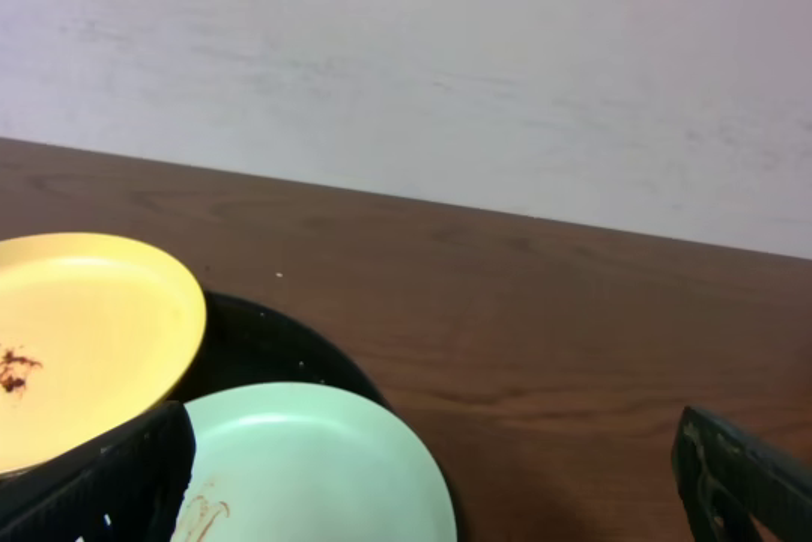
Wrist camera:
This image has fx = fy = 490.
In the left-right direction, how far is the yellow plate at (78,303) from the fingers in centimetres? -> left 23.7
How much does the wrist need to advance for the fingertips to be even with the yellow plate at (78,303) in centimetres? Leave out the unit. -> 21.5
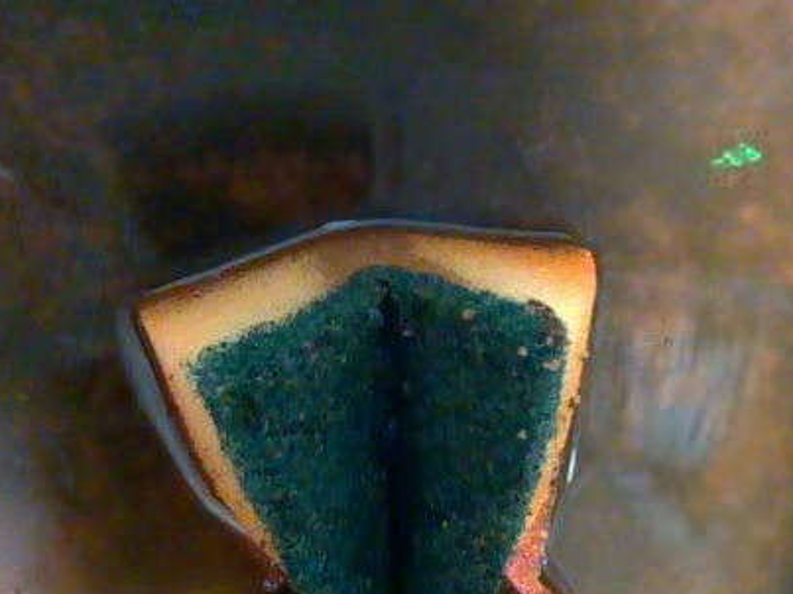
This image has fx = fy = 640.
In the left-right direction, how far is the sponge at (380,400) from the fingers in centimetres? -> left 0.1
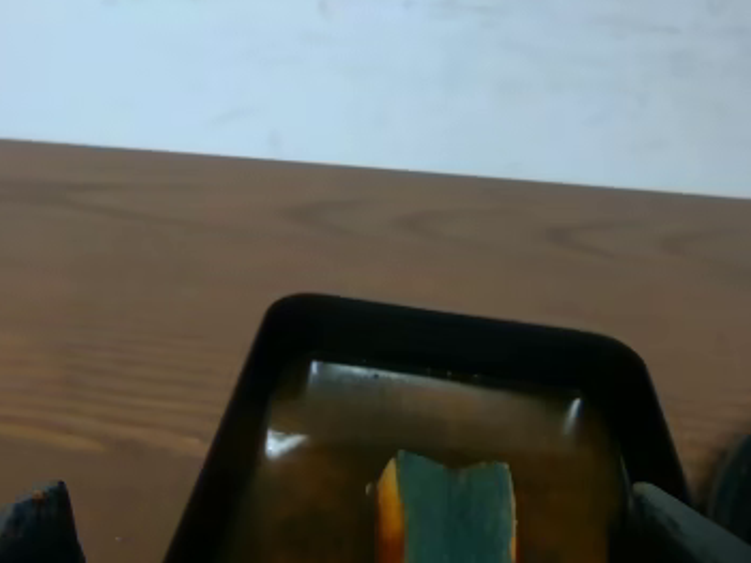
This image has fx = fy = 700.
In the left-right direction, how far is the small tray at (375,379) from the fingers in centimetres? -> right 1.5
